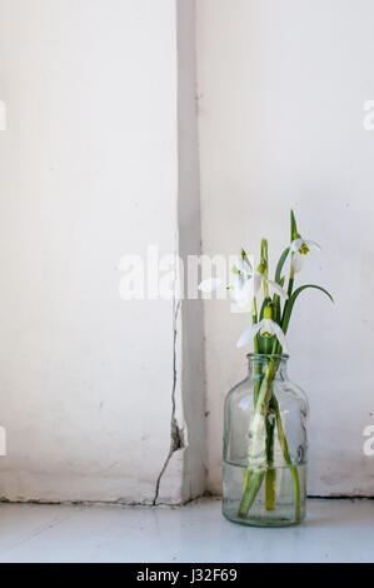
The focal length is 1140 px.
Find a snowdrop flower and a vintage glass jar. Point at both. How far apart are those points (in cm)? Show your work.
Snowdrop flower: at (264, 330), depth ≈ 67.8 cm
Vintage glass jar: at (265, 447), depth ≈ 68.5 cm
Gap across the image ≈ 7.0 cm
Depth gap = 68.5 - 67.8 = 0.7 cm
Distance = √(gap across the image² + depth gap²) = √(7.0² + 0.7²) = 7.0 cm
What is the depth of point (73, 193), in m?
0.752
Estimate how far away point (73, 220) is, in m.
0.751
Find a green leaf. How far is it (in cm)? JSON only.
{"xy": [293, 302], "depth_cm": 70.2}
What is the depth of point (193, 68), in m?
0.780
